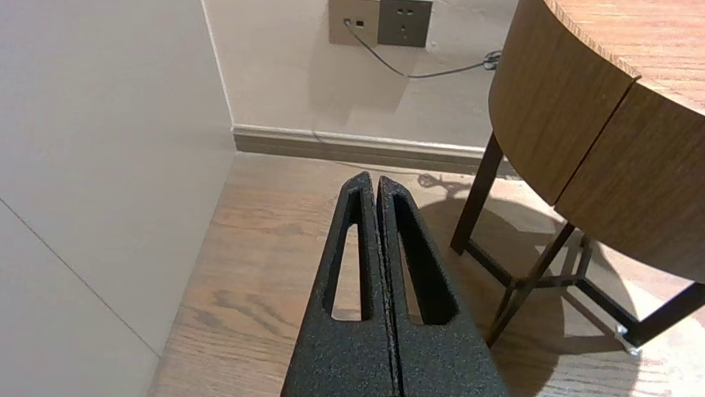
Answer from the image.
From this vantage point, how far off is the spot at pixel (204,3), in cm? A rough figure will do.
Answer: around 75 cm
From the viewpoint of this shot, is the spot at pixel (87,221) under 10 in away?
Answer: no
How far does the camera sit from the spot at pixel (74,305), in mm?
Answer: around 499 mm
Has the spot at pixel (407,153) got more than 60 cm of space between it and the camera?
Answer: yes
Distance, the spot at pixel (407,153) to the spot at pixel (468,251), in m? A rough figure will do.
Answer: around 0.25 m
